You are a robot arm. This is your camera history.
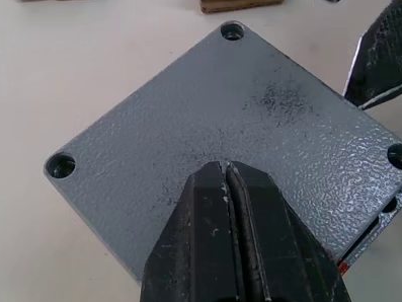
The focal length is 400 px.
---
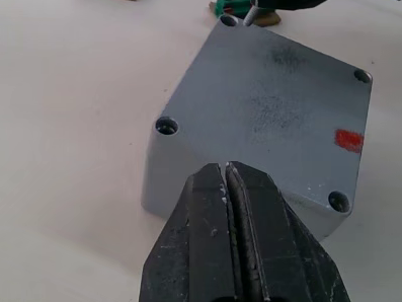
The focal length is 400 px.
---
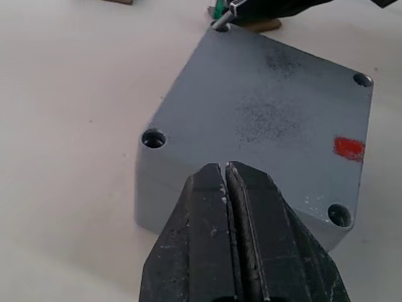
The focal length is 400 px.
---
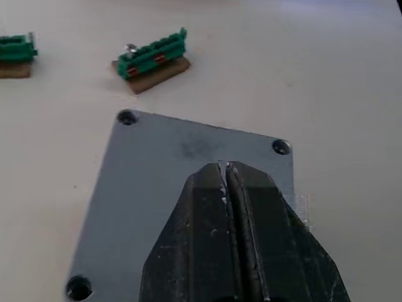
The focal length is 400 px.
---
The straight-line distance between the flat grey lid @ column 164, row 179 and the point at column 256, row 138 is 4.0 cm.
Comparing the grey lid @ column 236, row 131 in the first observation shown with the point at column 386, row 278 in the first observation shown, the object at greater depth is the point at column 386, row 278 in the first observation shown.
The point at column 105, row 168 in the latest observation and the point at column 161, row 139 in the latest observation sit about 2.3 cm from each other.
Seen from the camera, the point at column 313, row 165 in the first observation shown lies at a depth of 10.5 cm.
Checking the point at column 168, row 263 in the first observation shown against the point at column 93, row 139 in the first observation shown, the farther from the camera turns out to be the point at column 93, row 139 in the first observation shown.
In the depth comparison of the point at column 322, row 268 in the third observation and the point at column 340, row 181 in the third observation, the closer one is the point at column 322, row 268 in the third observation.
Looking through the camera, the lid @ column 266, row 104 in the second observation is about 14.5 cm away.
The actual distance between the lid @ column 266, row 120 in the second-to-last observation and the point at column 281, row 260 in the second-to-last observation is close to 7.9 cm.
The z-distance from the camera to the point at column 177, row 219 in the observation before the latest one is 7.5 cm.
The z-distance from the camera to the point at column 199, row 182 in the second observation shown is 8.2 cm.
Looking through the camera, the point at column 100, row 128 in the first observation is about 10.8 cm away.
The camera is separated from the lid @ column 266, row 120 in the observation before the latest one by 13.5 cm.
